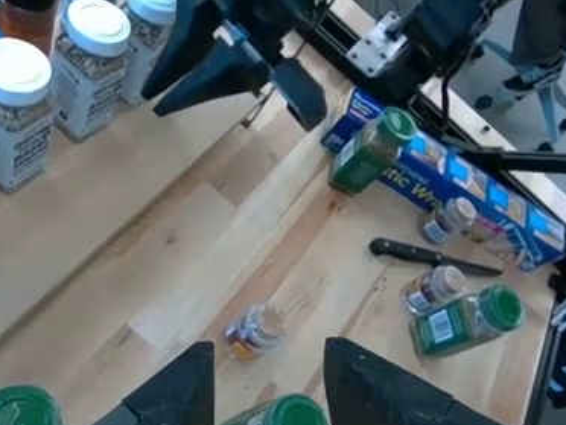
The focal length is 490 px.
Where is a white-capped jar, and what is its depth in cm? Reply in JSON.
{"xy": [11, 101], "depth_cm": 30.2}
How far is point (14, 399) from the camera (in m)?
0.267
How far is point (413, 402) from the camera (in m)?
0.073
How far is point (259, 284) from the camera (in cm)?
49.6
